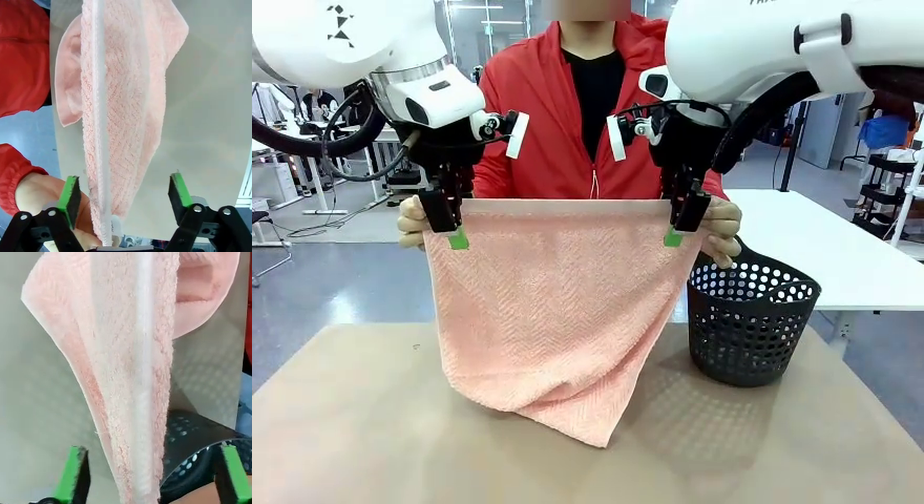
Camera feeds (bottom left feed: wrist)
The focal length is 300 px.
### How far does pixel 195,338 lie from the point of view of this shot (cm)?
53 cm.

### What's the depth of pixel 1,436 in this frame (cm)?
49 cm.

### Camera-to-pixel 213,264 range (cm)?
48 cm.

